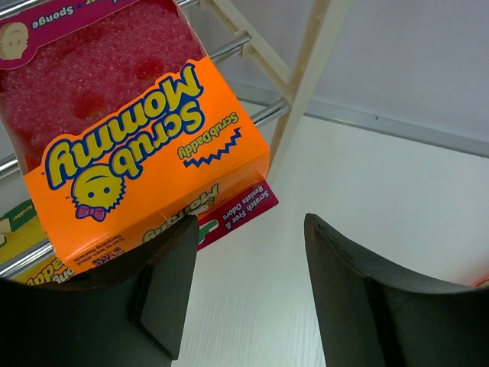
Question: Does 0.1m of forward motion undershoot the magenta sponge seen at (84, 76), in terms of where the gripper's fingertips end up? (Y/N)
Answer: N

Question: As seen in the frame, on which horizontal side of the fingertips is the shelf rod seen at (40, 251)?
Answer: left

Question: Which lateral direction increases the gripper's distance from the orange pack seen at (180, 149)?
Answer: right

